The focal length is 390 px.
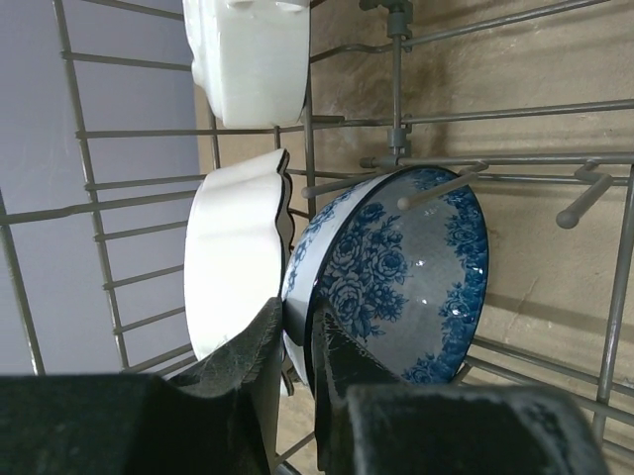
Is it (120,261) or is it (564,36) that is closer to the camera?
(564,36)

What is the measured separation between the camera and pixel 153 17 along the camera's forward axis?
403mm

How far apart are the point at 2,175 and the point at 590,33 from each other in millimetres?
443

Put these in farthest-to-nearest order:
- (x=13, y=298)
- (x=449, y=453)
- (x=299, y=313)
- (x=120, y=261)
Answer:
(x=120, y=261) > (x=13, y=298) > (x=299, y=313) > (x=449, y=453)

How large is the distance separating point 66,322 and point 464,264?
0.401 metres

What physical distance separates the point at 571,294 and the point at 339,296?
0.402 ft

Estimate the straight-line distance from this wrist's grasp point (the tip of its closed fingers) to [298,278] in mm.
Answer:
18

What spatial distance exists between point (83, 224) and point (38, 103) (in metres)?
0.118

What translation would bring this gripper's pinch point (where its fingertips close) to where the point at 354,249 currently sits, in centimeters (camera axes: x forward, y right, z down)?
(2.9, 2.3, -2.1)

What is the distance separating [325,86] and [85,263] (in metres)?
0.307

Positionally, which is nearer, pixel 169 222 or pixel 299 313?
pixel 299 313

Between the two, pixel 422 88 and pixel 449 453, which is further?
pixel 422 88

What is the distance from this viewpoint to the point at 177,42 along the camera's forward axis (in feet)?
1.389

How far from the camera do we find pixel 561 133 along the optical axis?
0.187 m

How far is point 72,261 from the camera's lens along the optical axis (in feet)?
1.286

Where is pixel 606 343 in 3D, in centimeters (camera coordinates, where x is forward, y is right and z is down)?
(17.7, 13.3, 4.8)

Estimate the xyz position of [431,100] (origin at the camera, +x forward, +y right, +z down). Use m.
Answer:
(0.232, 0.066, -0.085)

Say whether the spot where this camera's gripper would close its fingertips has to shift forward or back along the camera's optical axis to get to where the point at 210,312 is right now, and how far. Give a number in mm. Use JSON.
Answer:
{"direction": "forward", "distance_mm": 24}

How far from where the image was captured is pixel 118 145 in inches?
15.84

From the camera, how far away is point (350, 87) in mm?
273

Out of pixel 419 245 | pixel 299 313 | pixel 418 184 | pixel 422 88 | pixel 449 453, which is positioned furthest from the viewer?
pixel 422 88

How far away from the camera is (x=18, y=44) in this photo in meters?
0.334

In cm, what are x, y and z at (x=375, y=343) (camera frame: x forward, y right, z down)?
(18.9, 2.6, 5.1)

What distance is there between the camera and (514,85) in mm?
198

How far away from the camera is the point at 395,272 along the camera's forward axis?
19.4cm

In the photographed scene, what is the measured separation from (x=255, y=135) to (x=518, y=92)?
0.761 feet

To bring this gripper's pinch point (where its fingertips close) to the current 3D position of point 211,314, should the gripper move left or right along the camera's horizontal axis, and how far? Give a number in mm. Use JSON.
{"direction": "left", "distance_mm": 41}
